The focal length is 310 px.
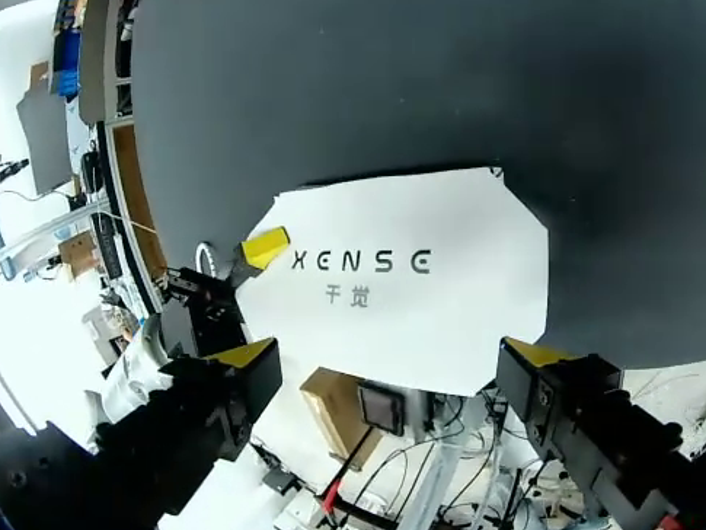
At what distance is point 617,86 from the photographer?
12.1cm

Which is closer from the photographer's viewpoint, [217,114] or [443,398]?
[217,114]

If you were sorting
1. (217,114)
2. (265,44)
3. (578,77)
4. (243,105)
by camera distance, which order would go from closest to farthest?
(578,77)
(265,44)
(243,105)
(217,114)

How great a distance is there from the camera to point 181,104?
0.383m

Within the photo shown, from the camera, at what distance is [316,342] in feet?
0.740

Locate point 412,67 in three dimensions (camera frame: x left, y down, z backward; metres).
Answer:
(-0.042, -0.152, -0.199)

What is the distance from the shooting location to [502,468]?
0.984 m

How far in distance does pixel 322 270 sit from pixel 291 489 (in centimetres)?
503.9

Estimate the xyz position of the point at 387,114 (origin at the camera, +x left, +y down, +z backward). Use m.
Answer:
(-0.026, -0.122, -0.227)

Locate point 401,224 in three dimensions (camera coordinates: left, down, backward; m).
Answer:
(-0.032, -0.027, -0.205)

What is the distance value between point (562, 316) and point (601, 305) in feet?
0.121

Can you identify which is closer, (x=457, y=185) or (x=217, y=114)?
(x=457, y=185)

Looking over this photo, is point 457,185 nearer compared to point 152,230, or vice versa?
point 457,185

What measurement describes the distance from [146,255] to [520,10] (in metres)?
1.570

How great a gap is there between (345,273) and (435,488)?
3.003 ft

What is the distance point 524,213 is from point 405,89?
13.3cm

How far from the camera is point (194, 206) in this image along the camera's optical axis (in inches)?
17.85

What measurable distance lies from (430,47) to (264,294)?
0.242 metres

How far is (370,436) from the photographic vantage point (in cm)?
138.2

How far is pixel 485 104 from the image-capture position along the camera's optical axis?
0.599 ft

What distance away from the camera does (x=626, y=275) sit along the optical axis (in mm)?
169

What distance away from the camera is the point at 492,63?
0.166 meters

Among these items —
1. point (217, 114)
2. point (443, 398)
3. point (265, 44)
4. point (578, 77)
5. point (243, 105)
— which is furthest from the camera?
point (443, 398)
